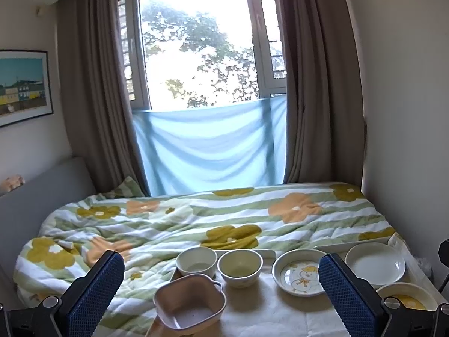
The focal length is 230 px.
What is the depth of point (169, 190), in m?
1.820
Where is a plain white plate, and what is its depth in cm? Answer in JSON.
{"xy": [375, 266], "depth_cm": 49.9}
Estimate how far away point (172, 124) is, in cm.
162.2
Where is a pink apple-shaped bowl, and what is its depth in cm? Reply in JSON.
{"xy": [190, 305], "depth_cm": 50.0}
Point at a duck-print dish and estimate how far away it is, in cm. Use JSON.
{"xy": [300, 272], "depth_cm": 55.0}
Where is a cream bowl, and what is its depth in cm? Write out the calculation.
Location: (240, 267)
Edges: (217, 268), (261, 268)
Size in the image = 261 - 217 = 44 px
Real size: about 10.9 cm
Depth = focal length * real size / size in the image = 230 * 10.9 / 44 = 57.0 cm
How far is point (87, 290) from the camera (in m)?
0.078
